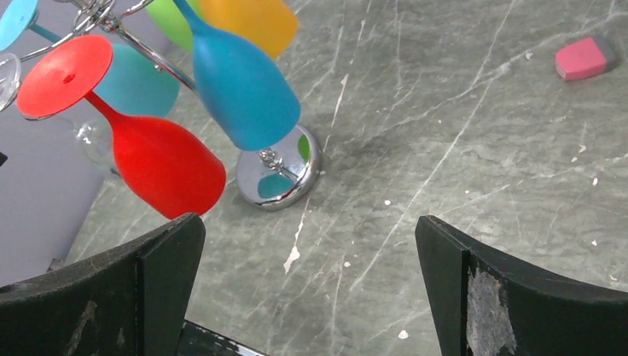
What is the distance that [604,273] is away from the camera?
34.8 cm

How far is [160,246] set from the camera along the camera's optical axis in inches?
4.41

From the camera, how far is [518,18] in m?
0.503

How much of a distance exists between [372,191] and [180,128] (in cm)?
26.0

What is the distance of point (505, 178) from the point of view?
42.6 centimetres

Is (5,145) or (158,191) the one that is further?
(5,145)

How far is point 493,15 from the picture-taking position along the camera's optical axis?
1.716 feet

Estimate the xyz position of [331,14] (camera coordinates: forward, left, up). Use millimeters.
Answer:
(678, -32, 299)

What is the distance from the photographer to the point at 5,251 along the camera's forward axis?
677 mm

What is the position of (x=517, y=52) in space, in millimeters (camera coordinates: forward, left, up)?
(483, -271, 167)

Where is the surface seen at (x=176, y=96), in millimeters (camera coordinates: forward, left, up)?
(490, 181, 108)

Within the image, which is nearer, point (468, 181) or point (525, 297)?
point (525, 297)

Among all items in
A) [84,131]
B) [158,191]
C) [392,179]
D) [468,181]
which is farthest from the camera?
[392,179]

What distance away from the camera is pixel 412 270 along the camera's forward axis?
1.411 feet

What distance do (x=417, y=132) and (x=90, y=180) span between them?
68.1cm

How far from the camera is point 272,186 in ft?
1.800

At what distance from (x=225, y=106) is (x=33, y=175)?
589 millimetres

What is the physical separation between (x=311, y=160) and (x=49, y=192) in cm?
54.7

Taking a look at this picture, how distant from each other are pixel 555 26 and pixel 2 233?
94.5cm

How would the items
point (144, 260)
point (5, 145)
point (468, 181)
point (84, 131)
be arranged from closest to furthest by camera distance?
1. point (144, 260)
2. point (84, 131)
3. point (468, 181)
4. point (5, 145)

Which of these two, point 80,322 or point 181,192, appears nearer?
point 80,322

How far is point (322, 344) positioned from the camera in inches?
17.41

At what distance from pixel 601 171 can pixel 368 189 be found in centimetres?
26.2
